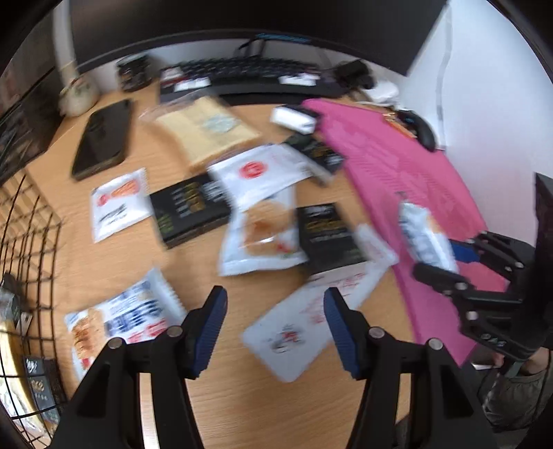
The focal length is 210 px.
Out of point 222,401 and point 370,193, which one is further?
point 370,193

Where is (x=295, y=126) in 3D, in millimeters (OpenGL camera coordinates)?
(23, 119, -213)

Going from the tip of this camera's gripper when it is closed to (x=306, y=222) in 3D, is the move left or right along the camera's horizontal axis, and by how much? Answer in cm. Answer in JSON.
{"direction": "right", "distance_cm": 2.4}

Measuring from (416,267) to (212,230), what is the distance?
0.562 feet

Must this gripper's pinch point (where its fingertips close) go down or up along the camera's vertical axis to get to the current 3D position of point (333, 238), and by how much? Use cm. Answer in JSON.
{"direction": "up", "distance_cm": 3.2}

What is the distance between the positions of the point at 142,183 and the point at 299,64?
1.163 ft

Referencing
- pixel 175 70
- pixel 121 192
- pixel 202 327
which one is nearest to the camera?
pixel 202 327

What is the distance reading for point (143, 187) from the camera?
17.1cm

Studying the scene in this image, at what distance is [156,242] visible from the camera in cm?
15.4

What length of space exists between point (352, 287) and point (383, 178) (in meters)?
0.15

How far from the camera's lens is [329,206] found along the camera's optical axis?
0.17 m

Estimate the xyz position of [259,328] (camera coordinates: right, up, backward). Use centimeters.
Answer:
(-1.1, -6.6, -13.9)

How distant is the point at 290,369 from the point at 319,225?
109 mm

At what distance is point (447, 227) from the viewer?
230mm

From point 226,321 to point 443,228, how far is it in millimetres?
293

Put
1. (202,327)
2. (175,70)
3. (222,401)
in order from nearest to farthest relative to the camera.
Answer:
(202,327), (222,401), (175,70)

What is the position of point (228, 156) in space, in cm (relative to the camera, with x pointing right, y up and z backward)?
(-4.4, 7.5, -19.2)

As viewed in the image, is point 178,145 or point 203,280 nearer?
point 203,280

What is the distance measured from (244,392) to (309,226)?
0.432ft

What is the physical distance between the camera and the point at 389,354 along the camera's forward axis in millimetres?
62

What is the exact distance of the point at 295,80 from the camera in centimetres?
28.1

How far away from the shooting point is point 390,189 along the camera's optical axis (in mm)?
230

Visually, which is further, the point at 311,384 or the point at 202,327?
the point at 311,384

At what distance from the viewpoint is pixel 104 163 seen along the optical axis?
16.8 cm

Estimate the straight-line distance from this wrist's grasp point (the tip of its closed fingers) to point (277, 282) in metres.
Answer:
0.03

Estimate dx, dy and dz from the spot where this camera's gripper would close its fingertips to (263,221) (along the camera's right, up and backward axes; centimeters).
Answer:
(-0.7, 4.4, -1.7)

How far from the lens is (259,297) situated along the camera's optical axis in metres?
0.15
